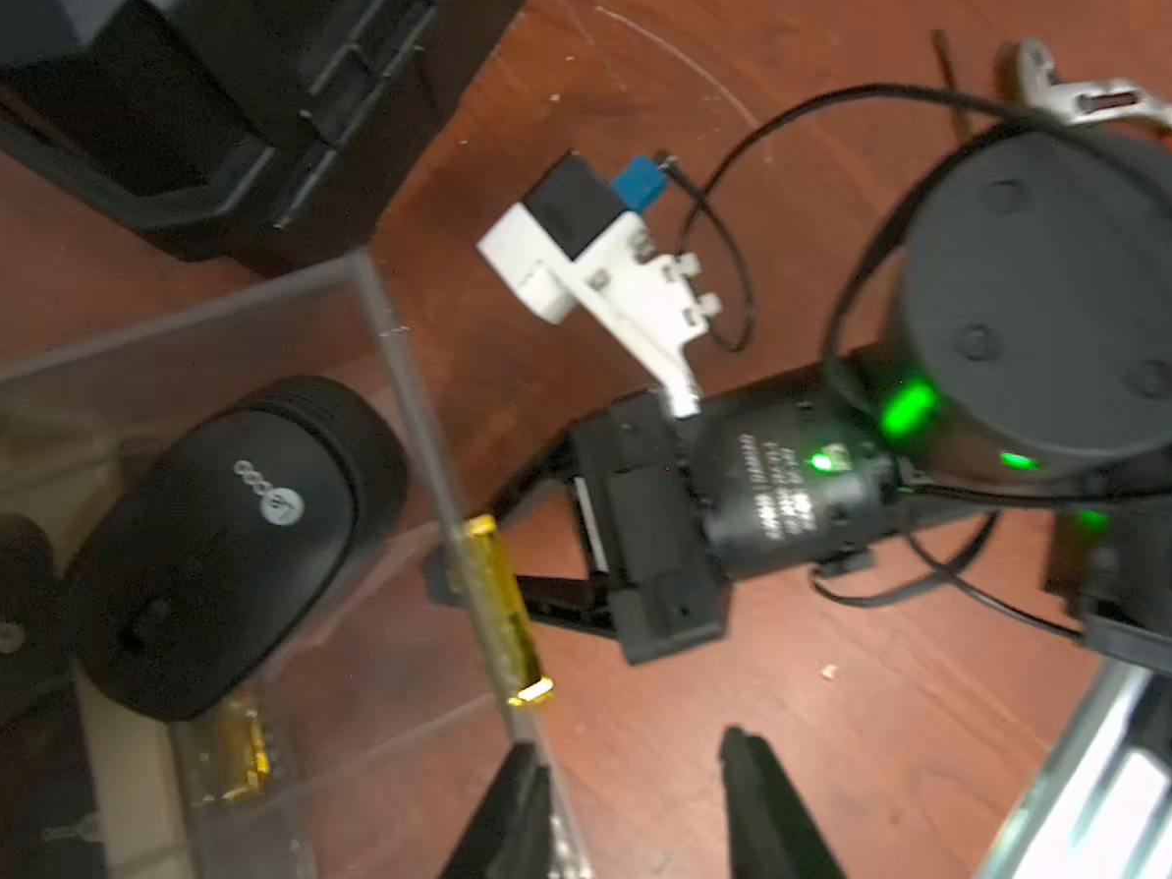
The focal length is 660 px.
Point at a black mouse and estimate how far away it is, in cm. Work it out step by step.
Position in the image: (261, 512)
Opposite edges: (155, 462), (302, 618)
Apparent size = √((302 − 155)² + (618 − 462)²) = 214 px
Real size ≈ 5.7 cm
Depth = focal length × real size ÷ apparent size = 660 × 5.7 ÷ 214 = 17.6 cm
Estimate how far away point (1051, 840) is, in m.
0.310
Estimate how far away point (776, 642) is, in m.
0.310
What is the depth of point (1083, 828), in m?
0.312
